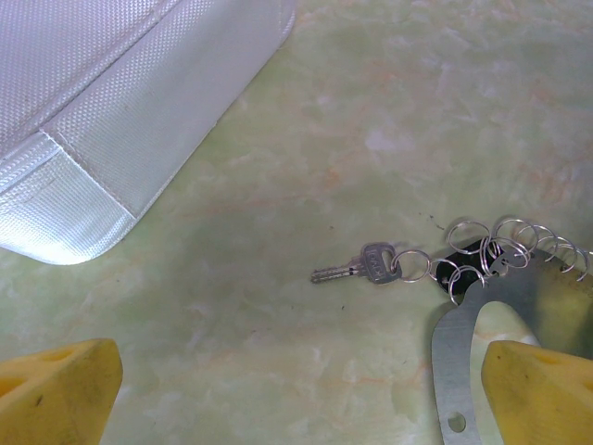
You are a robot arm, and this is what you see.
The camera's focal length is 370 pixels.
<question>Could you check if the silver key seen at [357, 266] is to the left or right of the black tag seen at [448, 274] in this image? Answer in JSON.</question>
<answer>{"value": "left"}</answer>
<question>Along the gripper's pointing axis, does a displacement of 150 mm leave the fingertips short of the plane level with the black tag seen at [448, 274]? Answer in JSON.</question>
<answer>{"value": false}</answer>
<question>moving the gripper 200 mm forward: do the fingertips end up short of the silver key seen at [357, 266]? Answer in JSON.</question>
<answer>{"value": false}</answer>
